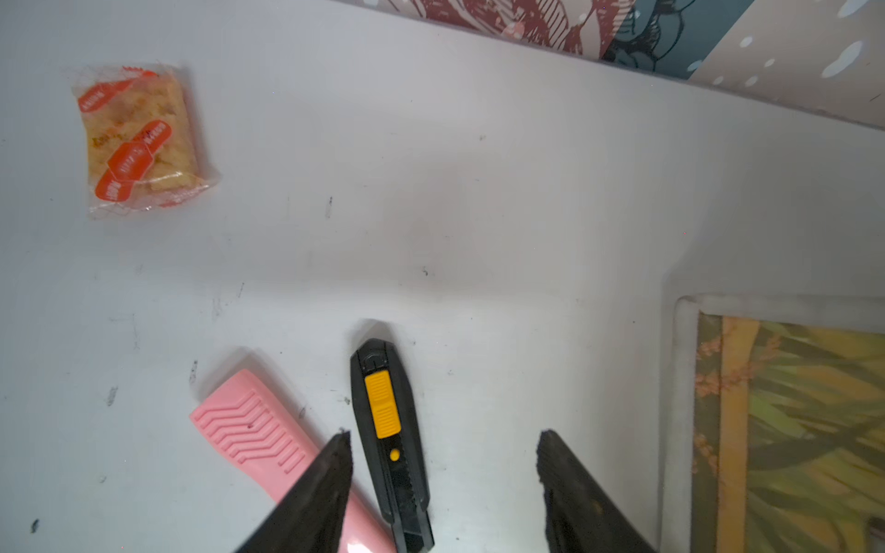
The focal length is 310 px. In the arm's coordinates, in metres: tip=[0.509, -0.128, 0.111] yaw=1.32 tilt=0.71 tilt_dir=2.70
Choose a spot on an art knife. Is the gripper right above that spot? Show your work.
Art knife: at (391, 440)
Going straight down, the gripper lands at: (416, 400)
Gap right in the image: about -0.014 m
Gap up in the image: about -0.019 m
Image right, in the arm's axes = (cos(yaw), sin(yaw)) = (cos(1.32), sin(1.32)) = (0.248, 0.969)
Image up, in the arm's axes = (-sin(yaw), cos(yaw)) = (-0.969, 0.248)
Move = gap right * image right + gap up * image up = -0.014 * (0.248, 0.969) + (-0.019) * (-0.969, 0.248) = (0.015, -0.018) m
Goal = tip + move = (0.509, -0.128) + (0.015, -0.018) = (0.524, -0.146) m
Length of the move = sqrt(0.015^2 + (-0.018)^2) = 0.023 m
Lined up (within 0.02 m)? 0.023 >= 0.02, so no
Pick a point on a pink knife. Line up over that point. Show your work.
Pink knife: at (254, 431)
Going straight down, the gripper lands at: (416, 400)
Gap right in the image: about -0.084 m
Gap up in the image: about -0.012 m
Image right, in the arm's axes = (cos(yaw), sin(yaw)) = (cos(1.32), sin(1.32)) = (0.248, 0.969)
Image up, in the arm's axes = (-sin(yaw), cos(yaw)) = (-0.969, 0.248)
Move = gap right * image right + gap up * image up = -0.084 * (0.248, 0.969) + (-0.012) * (-0.969, 0.248) = (-0.009, -0.084) m
Goal = tip + move = (0.509, -0.128) + (-0.009, -0.084) = (0.500, -0.212) m
Length of the move = sqrt((-0.009)^2 + (-0.084)^2) = 0.084 m
Lined up before the move (within 0.02 m)? 0.084 >= 0.02, so no
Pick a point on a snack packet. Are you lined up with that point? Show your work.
Snack packet: at (139, 139)
Going straight down, the gripper lands at: (416, 400)
Gap right in the image: about -0.158 m
Gap up in the image: about 0.134 m
Image right, in the arm's axes = (cos(yaw), sin(yaw)) = (cos(1.32), sin(1.32)) = (0.248, 0.969)
Image up, in the arm's axes = (-sin(yaw), cos(yaw)) = (-0.969, 0.248)
Move = gap right * image right + gap up * image up = -0.158 * (0.248, 0.969) + 0.134 * (-0.969, 0.248) = (-0.169, -0.120) m
Goal = tip + move = (0.509, -0.128) + (-0.169, -0.120) = (0.340, -0.248) m
Length of the move = sqrt((-0.169)^2 + (-0.120)^2) = 0.207 m
Lined up (within 0.02 m)? 0.207 >= 0.02, so no
